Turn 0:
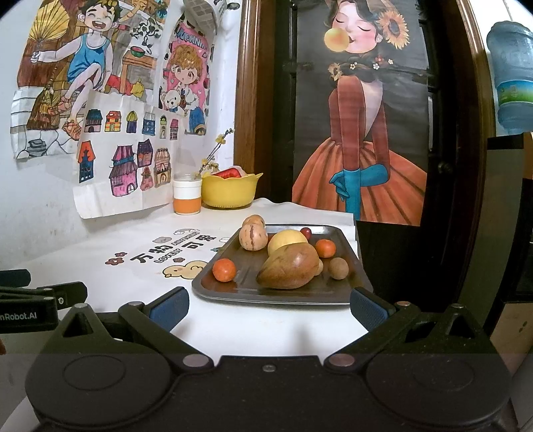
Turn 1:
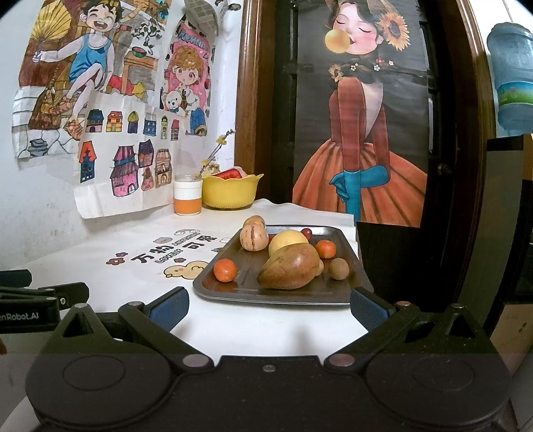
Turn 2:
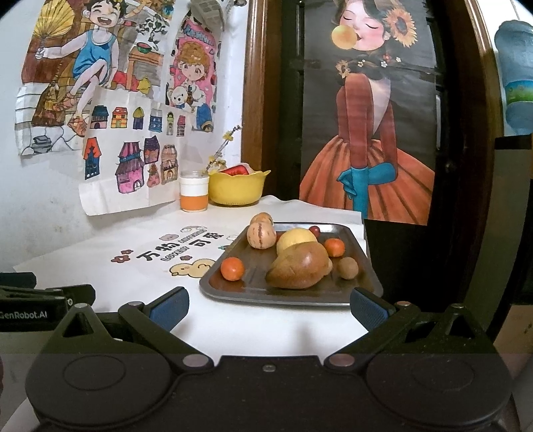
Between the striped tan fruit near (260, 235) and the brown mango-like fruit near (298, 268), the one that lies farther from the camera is the striped tan fruit.
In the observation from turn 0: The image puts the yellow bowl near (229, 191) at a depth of 0.702 m.
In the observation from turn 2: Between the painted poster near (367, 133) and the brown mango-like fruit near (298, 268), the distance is 0.885 m.
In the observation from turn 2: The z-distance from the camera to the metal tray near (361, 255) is 0.347 m.
